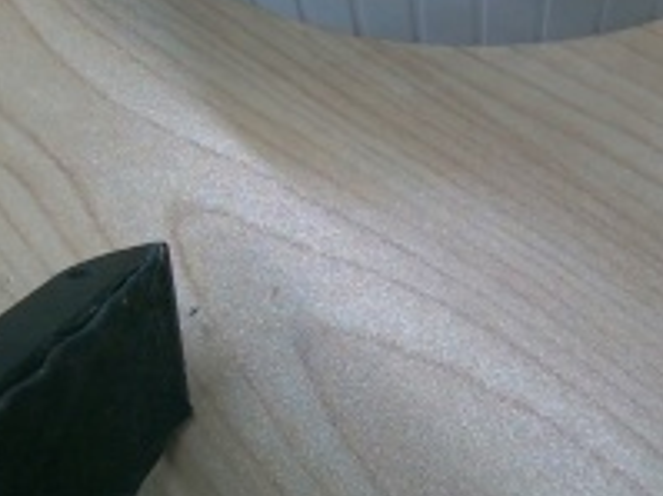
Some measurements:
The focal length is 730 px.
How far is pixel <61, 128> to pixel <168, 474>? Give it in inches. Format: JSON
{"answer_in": 2.3}
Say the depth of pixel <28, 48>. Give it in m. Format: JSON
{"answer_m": 0.134}
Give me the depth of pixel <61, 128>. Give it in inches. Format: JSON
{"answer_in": 4.9}
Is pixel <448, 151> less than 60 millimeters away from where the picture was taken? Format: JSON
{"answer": false}
